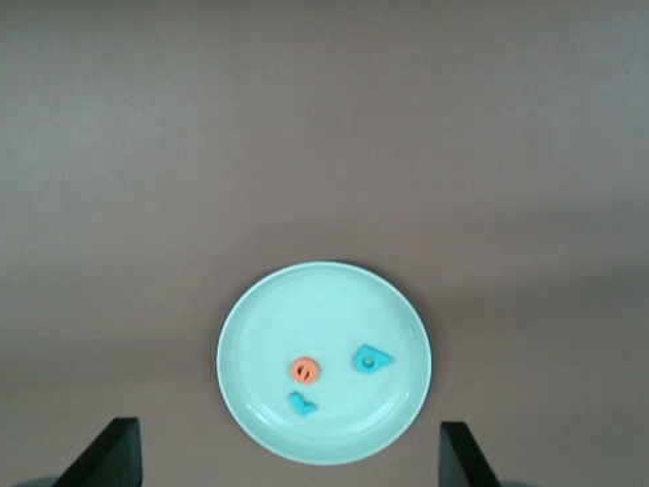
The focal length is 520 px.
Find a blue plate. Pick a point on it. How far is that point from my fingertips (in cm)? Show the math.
Where the fingertips would meet: at (294, 433), depth ≈ 16.4 cm
Blue plate: at (332, 313), depth ≈ 48.5 cm
Ahead = object depth − fingertip depth = 48.5 − 16.4 = 32.1 cm
Right of the fingertips ≈ 1.4 cm
Down from the fingertips ≈ 0.4 cm
Straight-line distance = √(ahead² + right² + down²) = √(32.1² + 1.4² + 0.4²) = 32.1 cm
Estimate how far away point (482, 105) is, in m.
0.45
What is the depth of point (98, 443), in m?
0.13
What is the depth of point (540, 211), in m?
0.47
